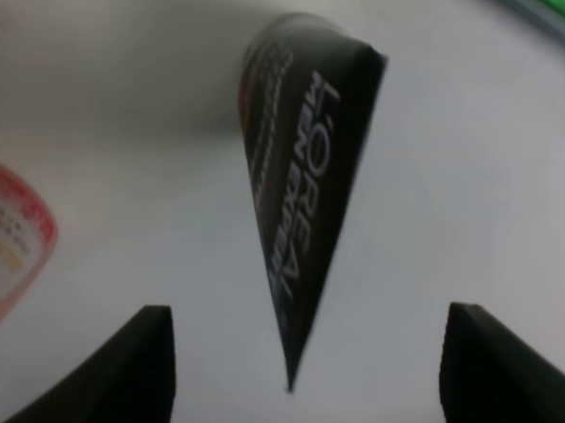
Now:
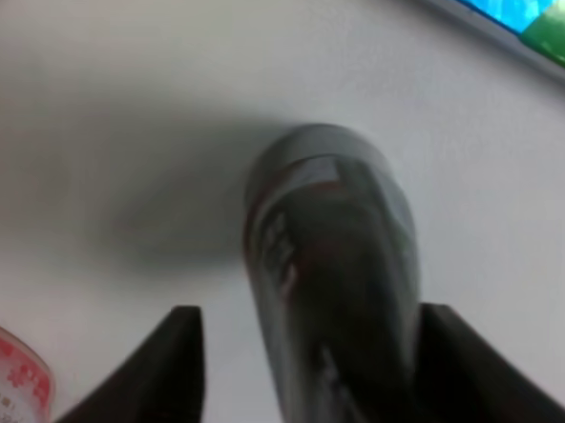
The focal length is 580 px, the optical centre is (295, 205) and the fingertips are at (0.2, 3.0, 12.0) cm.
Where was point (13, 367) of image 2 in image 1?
[24, 204]
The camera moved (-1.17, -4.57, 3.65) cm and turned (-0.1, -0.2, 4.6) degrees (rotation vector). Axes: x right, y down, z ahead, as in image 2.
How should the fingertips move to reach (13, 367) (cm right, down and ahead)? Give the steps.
In image 1: (24, 204)
Lens distortion: small
Without the rotation = (24, 204) rotated by (0.1, 0.2, -4.6) degrees = (27, 225)
Disparity in y = 225 - 367 = -142 px
Pixels from centre = 225 - 205 = 20 px
Depth = (focal length × move down - pixels from centre × move ahead) / disparity = (580 × (-4.57) - 20 × 3.65) / (-142) = (-2650.6 - 73) / (-142) = -2723.6 / (-142) = 19.2 cm
Right of the camera = (x - centre x) × depth / focal length = (13 - 295) × 19.2 / 580 = -9.3 cm
Down from the camera = (y - centre y) × depth / focal length = (367 - 205) × 19.2 / 580 = 5.4 cm
Offset = (right, down, depth) - fingertips = (-9.3, 5.4, 19.2) - (0.2, 3.0, 12.0) = (-9.5, 2.4, 7.2) cm
Would closing now pinch that exact spot? no
